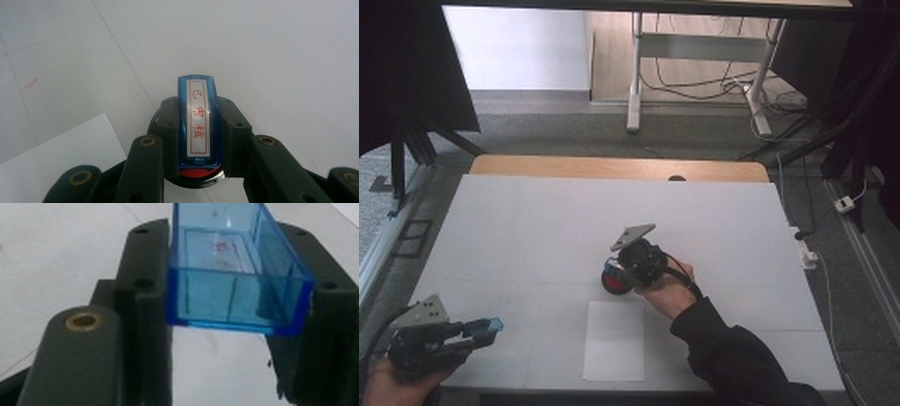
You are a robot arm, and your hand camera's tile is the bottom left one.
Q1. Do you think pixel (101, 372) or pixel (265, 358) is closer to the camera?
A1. pixel (101, 372)

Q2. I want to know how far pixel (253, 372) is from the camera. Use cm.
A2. 19.3 centimeters

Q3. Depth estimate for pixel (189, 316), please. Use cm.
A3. 9.2 centimeters

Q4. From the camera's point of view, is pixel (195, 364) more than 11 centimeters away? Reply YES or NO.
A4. YES

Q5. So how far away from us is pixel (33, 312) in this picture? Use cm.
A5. 18.7 centimeters

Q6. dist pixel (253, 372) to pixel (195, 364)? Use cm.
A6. 2.6 centimeters

